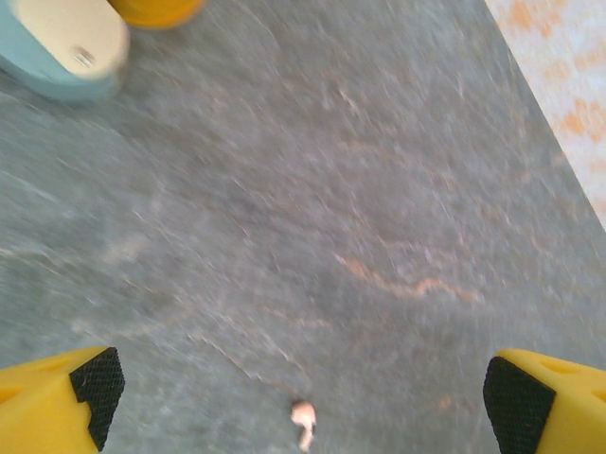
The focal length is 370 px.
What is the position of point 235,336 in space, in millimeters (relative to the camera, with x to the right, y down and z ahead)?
(-40, 69, 237)

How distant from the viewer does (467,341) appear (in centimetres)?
35.8

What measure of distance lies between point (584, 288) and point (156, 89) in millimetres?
554

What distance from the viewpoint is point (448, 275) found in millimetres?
343

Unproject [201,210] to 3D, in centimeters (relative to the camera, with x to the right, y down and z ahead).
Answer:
(-5.9, -1.1, 22.7)

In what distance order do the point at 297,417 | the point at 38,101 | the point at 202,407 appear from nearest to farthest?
the point at 38,101 < the point at 202,407 < the point at 297,417

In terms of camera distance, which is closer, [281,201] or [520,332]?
[281,201]

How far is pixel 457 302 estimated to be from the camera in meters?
0.35

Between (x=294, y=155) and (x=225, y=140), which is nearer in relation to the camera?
(x=225, y=140)

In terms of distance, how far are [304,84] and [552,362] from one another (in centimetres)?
23.3

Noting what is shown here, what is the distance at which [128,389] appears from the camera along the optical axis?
8.09 inches

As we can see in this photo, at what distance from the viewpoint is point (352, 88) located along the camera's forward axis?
28.8 centimetres

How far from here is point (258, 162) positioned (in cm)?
24.6

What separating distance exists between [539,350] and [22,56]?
20.60 inches

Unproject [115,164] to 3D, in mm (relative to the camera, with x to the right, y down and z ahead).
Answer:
(-100, -35, 202)

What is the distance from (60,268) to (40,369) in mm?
135

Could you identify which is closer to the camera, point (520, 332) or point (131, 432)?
point (131, 432)

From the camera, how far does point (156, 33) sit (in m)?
0.21

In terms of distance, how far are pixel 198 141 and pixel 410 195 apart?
18.4 cm

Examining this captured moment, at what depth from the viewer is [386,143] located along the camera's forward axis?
30.5cm

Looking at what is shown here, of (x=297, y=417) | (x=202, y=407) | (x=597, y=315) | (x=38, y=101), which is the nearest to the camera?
(x=38, y=101)

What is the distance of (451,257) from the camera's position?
34.6 centimetres

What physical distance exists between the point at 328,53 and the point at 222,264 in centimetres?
17.3
